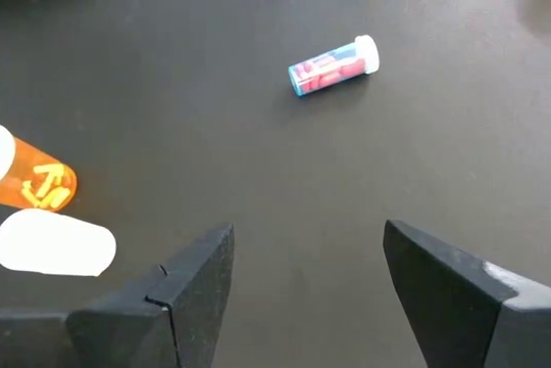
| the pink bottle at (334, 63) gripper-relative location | right: 2.4 cm / up: 5.2 cm / forward: 15.9 cm |
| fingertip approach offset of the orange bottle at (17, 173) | 8.7 cm |
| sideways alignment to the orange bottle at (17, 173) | left: 16.8 cm |
